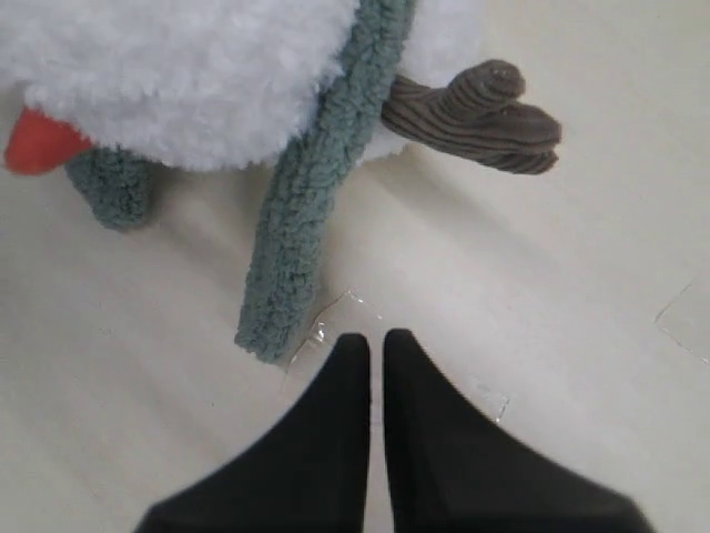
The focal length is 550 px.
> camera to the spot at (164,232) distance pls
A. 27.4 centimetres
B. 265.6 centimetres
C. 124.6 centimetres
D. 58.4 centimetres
A
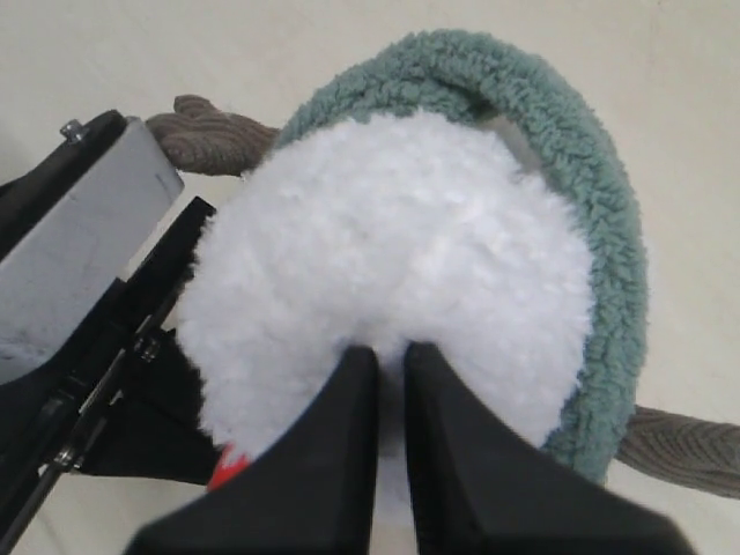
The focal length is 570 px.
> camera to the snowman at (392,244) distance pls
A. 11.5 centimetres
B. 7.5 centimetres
A
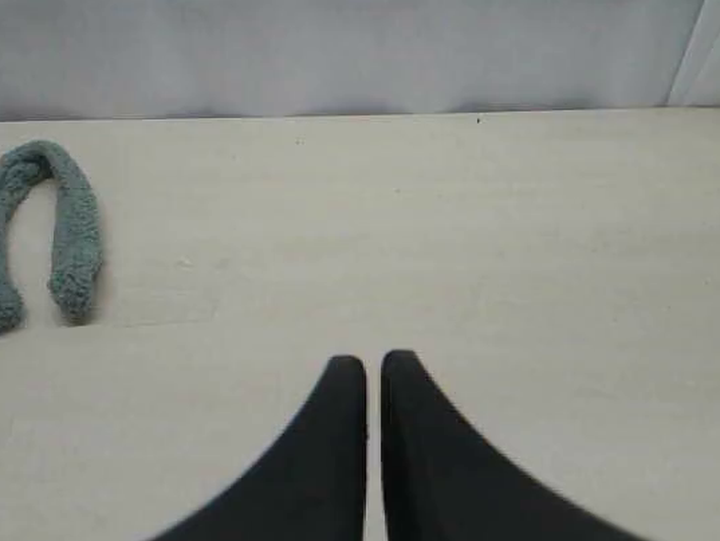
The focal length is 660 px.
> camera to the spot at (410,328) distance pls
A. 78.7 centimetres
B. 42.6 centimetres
B
